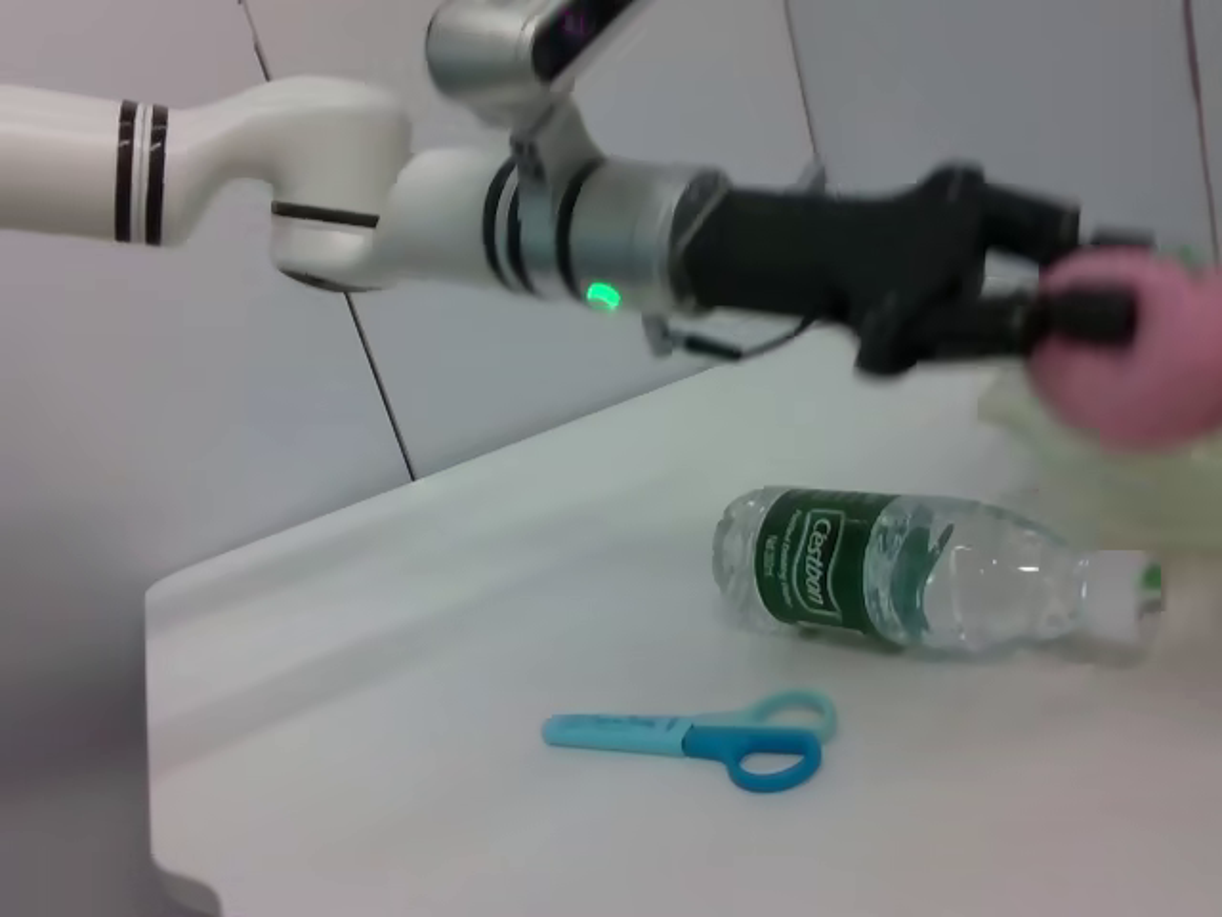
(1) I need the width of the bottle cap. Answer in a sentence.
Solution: The real width of the bottle cap is roughly 2.6 centimeters.
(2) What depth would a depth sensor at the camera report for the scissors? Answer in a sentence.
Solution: The depth of the scissors is 43.3 centimeters.
